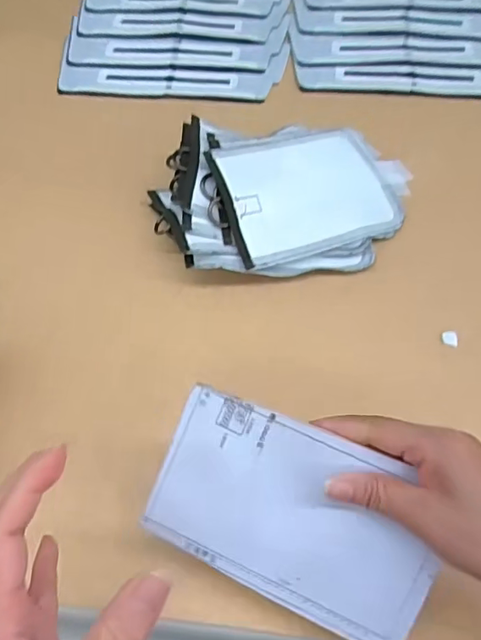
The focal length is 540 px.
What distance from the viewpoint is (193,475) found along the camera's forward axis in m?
0.346

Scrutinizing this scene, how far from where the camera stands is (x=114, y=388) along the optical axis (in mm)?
458

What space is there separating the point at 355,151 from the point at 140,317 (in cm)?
28.5

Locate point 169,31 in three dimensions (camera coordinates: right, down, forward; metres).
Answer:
(-0.095, -0.383, 0.715)

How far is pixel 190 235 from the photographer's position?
49.3 centimetres

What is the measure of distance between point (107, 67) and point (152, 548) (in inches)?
22.97

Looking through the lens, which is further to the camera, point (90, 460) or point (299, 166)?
point (299, 166)

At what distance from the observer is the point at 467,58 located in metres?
0.676

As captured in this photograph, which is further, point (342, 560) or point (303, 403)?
point (303, 403)

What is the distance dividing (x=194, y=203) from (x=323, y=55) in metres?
0.327

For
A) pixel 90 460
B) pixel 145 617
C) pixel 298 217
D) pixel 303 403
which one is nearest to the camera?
pixel 145 617

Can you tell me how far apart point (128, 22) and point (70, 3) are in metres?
0.096

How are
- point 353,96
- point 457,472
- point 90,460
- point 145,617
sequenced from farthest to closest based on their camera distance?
point 353,96 → point 90,460 → point 457,472 → point 145,617

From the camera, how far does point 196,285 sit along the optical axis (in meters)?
0.516

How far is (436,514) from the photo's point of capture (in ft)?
0.961

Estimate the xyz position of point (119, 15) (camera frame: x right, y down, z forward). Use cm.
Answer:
(-16.6, -41.6, 73.3)

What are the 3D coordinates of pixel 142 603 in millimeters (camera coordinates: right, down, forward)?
(-40, 117, 218)

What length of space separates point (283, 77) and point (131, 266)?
1.087ft

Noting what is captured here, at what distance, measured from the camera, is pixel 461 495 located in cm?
28.9

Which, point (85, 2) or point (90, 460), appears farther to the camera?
point (85, 2)

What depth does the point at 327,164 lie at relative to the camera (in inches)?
21.63

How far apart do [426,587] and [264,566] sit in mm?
98

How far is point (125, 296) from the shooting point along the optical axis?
0.503m
